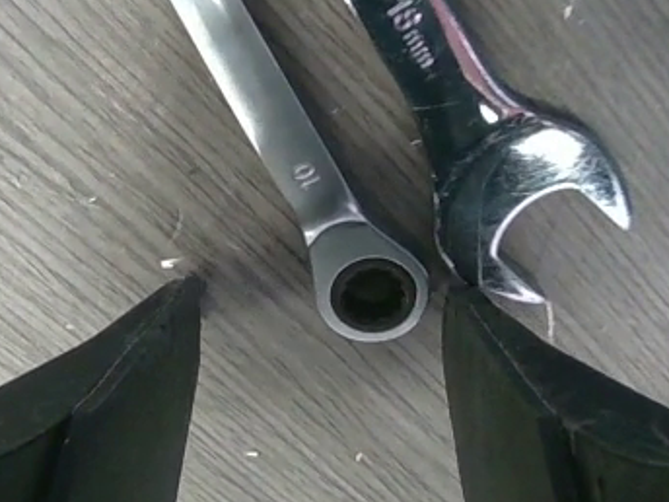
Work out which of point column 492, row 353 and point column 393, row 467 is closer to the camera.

point column 492, row 353

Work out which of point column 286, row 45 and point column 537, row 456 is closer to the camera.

point column 537, row 456

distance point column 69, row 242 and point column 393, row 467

8.5 centimeters

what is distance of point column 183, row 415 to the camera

13.1 centimeters

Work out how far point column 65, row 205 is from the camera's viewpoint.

14.3 centimeters

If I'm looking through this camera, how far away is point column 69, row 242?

14.7 centimeters

